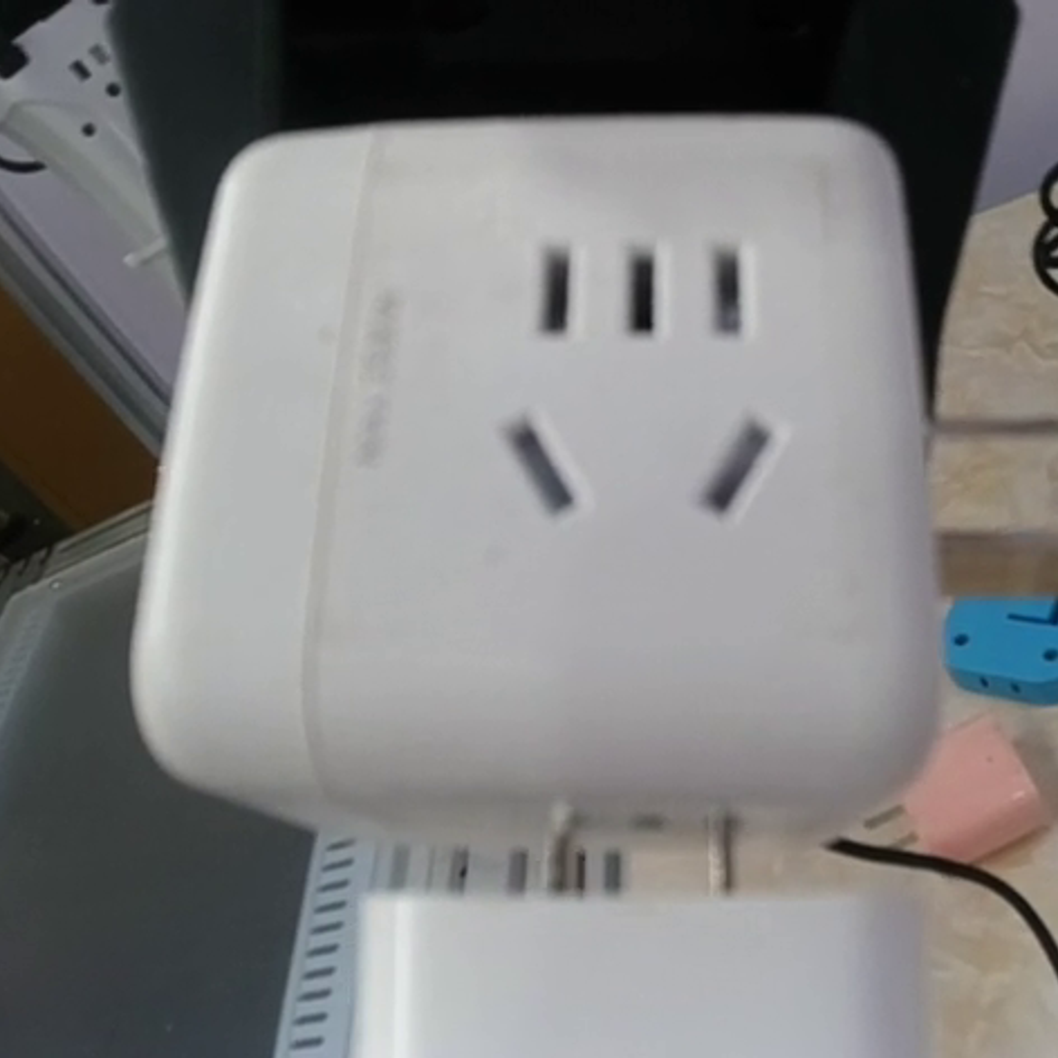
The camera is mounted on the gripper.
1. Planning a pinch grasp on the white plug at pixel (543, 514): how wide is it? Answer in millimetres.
My estimate is 55mm.
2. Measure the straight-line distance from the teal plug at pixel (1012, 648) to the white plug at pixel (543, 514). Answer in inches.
Just about 14.2in.
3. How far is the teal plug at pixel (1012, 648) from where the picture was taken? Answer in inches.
Depth: 15.9in.
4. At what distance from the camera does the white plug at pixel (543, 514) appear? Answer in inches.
I'd say 3.0in.
